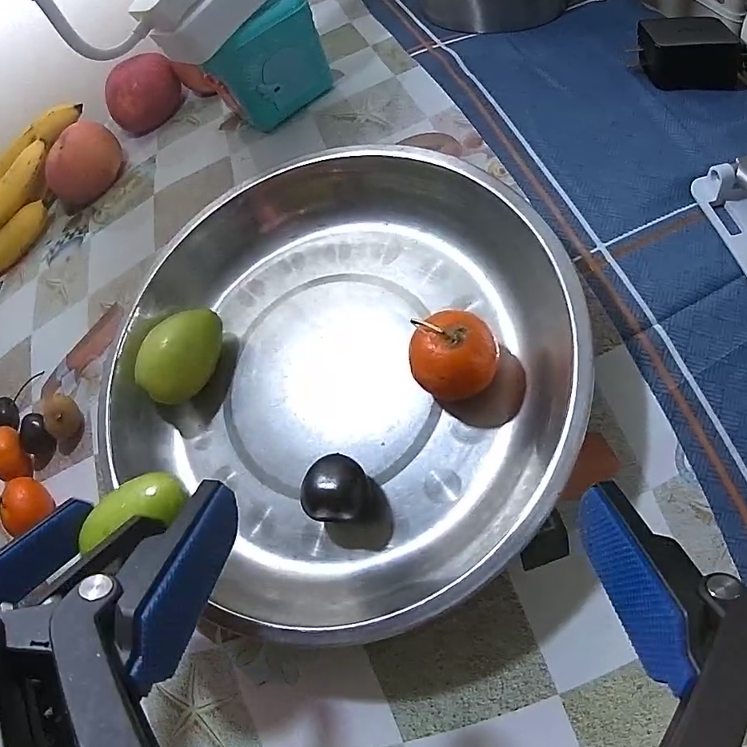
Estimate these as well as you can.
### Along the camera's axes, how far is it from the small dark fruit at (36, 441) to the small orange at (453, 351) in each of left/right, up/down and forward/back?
0.26 m to the right / 0.06 m up / 0.06 m back

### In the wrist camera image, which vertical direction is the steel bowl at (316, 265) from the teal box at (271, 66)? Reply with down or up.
down

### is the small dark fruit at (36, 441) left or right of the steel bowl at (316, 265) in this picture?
left

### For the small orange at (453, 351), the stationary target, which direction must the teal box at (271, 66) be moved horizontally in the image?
right

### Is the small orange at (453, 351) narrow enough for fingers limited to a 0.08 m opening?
yes

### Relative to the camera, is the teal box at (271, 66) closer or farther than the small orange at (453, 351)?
farther

